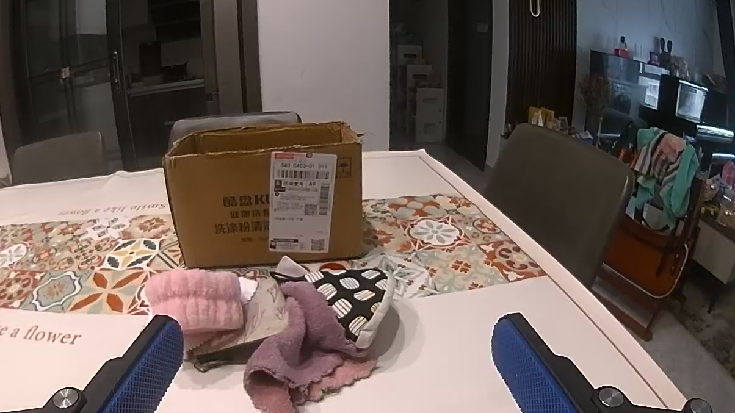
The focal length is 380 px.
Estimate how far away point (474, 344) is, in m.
0.330
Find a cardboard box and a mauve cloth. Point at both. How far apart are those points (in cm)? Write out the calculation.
Cardboard box: pixel (220, 179), depth ≈ 41.5 cm
Mauve cloth: pixel (305, 363), depth ≈ 30.5 cm
Difference across the image ≈ 19.7 cm
Depth difference = 41.5 − 30.5 = 11.0 cm
Straight-line distance = √(difference across the image² + depth difference²) = √(19.7² + 11.0²) = 22.6 cm
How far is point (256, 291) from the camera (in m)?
0.350
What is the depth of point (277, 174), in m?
0.421
